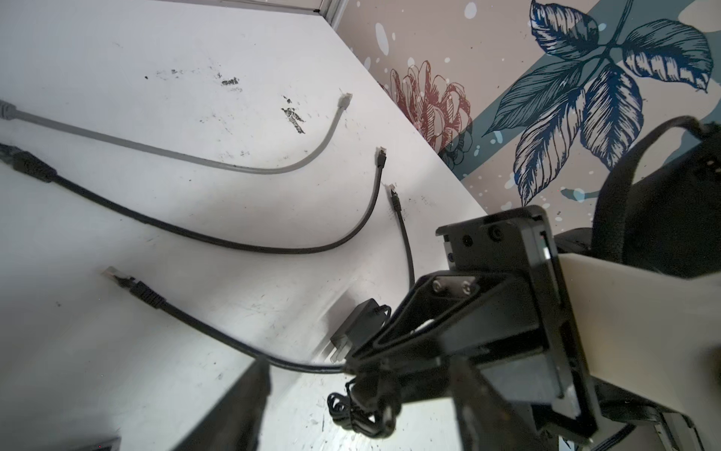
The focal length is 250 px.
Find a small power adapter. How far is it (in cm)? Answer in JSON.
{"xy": [369, 315], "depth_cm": 27.2}
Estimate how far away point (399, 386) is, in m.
0.091
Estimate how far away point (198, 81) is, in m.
0.320
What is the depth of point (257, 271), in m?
0.251
